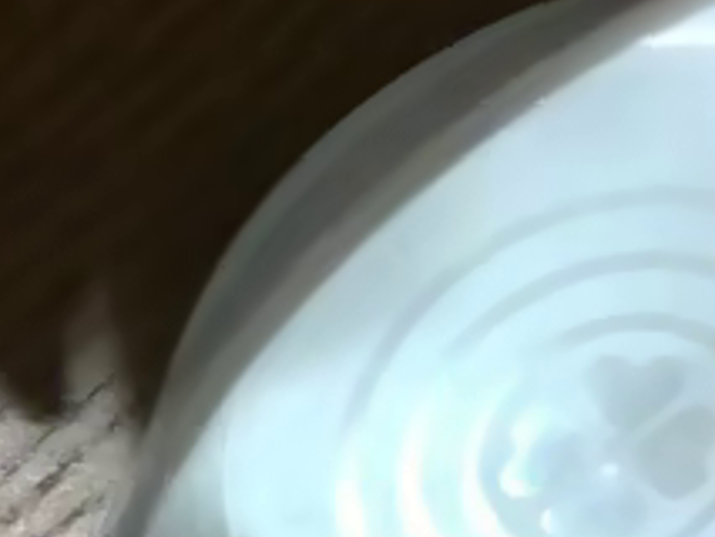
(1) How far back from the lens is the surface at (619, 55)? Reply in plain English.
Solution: It's roughly 0.108 metres from the lens.
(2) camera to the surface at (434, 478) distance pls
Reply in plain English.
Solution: Its depth is about 0.118 metres.
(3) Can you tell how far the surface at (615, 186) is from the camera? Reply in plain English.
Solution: Estimated at 0.112 metres.
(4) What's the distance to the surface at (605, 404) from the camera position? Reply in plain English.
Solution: Looks like 0.121 metres.
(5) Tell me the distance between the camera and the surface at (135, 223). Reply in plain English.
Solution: It's about 0.106 metres away.
